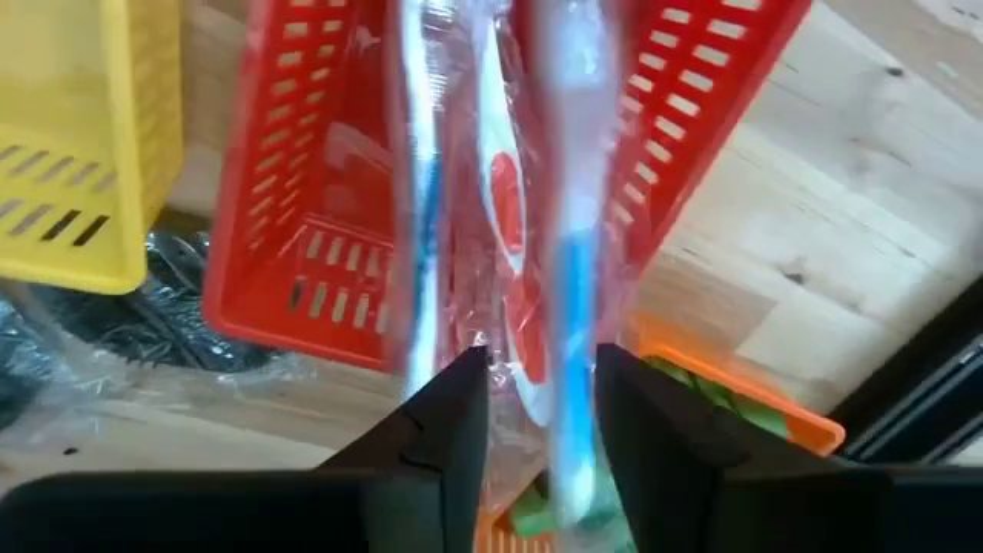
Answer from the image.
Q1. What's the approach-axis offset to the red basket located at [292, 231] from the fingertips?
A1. The red basket located at [292, 231] lies ahead of the gripper tips, along the gripper axis, by 7.0 cm.

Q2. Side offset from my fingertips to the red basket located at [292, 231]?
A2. The left/right displacement of the red basket located at [292, 231] relative to the tool tip is 8.3 cm to the left.

